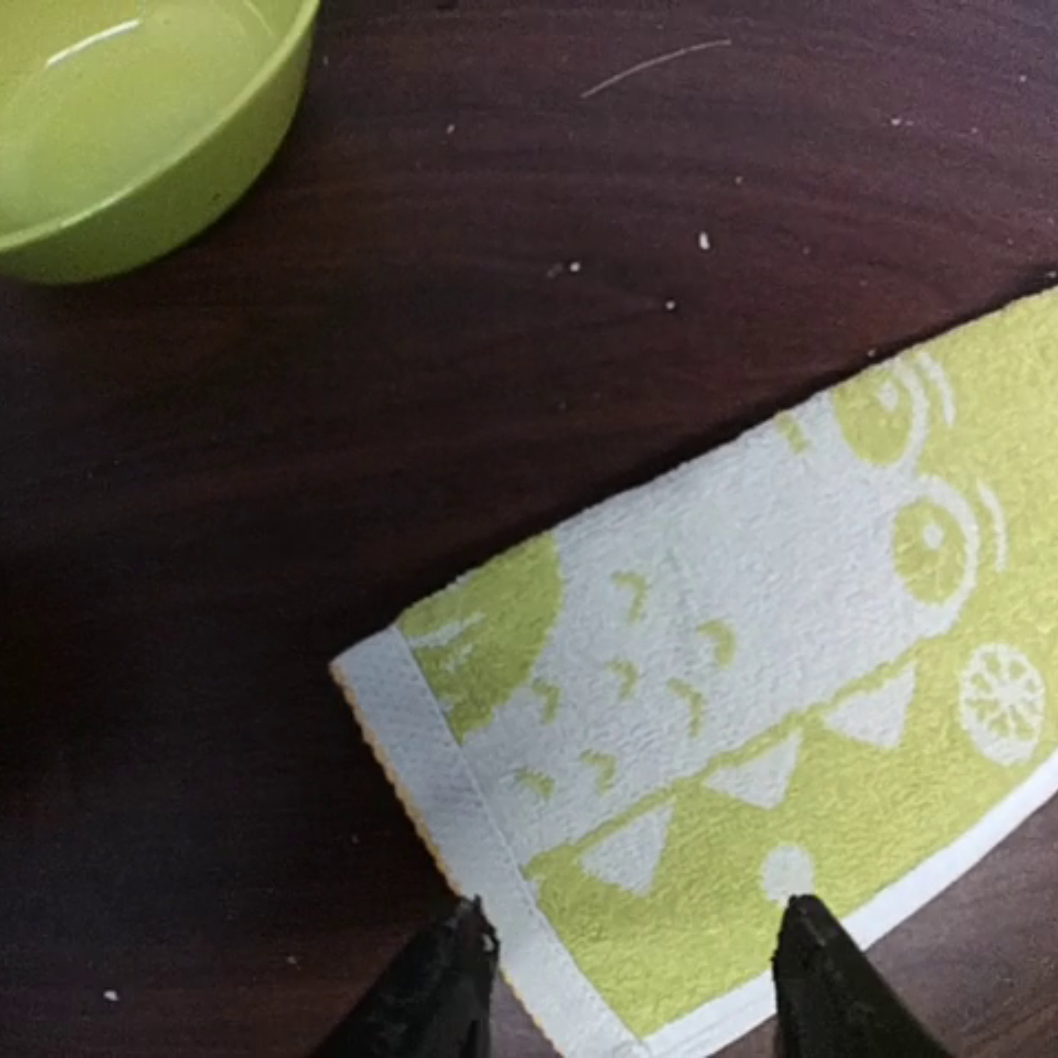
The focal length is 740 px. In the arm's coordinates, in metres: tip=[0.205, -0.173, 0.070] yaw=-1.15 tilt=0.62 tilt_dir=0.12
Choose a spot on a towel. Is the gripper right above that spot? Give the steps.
Towel: pixel (807, 666)
Spot straight below the gripper: (574, 845)
Error right in the image ≈ 0.052 m
Error up in the image ≈ 0.038 m
Image right, in the arm's axes = (cos(yaw), sin(yaw)) = (cos(-1.15), sin(-1.15)) = (0.408, -0.913)
Image up, in the arm's axes = (-sin(yaw), cos(yaw)) = (0.913, 0.408)
Move = error right × image right + error up × image up = 0.052 × (0.408, -0.913) + 0.038 × (0.913, 0.408) = (0.056, -0.032) m
Goal = tip + move = (0.205, -0.173) + (0.056, -0.032) = (0.261, -0.205) m
Length of the move = √(0.056² + (-0.032)²) = 0.064 m
Lined up (within 0.02 m)? 0.064 ≥ 0.02, so no
